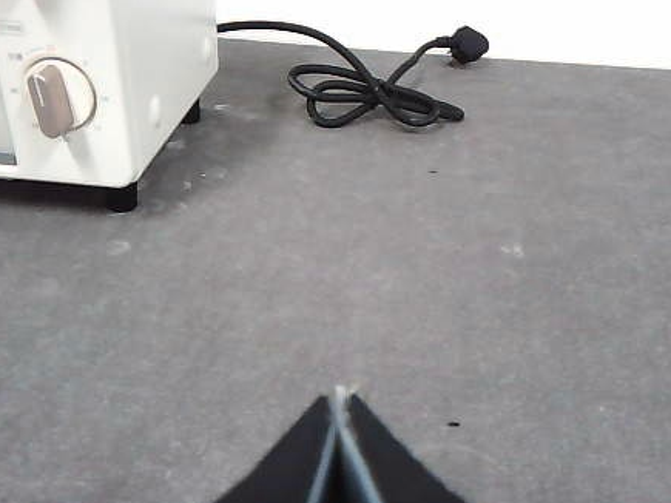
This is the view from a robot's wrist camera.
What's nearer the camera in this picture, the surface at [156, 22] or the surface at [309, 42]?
surface at [156, 22]

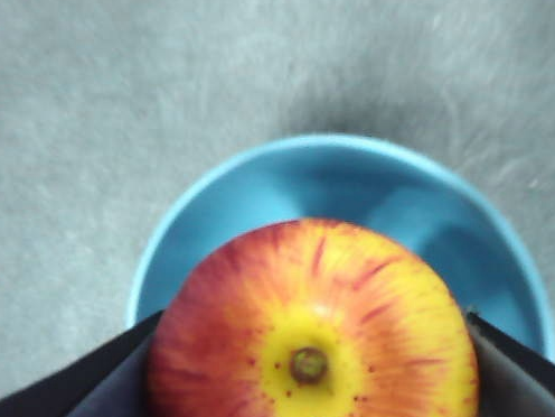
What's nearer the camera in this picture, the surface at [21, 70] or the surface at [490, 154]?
surface at [490, 154]

